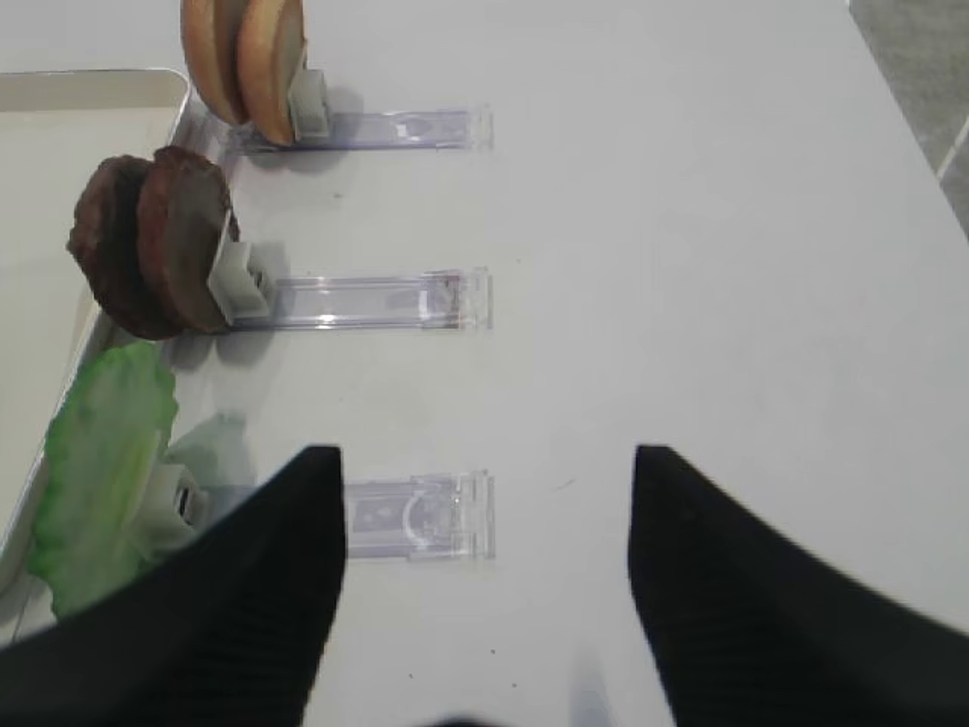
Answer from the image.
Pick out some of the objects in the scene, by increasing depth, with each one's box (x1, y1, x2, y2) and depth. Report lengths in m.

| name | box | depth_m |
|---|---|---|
| brown toy meat patty | [67, 156, 182, 339] | 0.331 |
| clear plastic rail | [204, 471, 495, 560] | 0.334 |
| brown toy meat patty | [138, 147, 232, 333] | 0.344 |
| toy burger bun | [182, 0, 250, 126] | 0.409 |
| clear plastic rail | [232, 268, 491, 332] | 0.410 |
| toy burger bun | [236, 0, 306, 145] | 0.413 |
| clear plastic rail | [226, 106, 494, 154] | 0.498 |
| white tray | [0, 70, 189, 591] | 0.504 |

